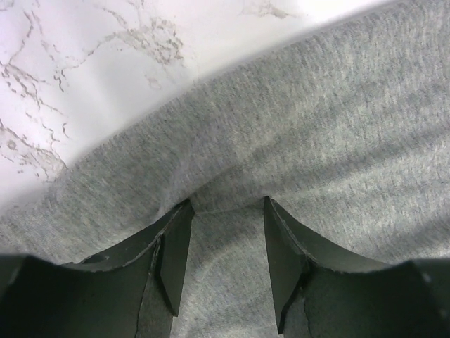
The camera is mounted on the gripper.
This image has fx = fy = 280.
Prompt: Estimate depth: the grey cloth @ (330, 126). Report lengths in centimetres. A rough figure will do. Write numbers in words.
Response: Fourteen centimetres.

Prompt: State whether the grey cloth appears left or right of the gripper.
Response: Right.

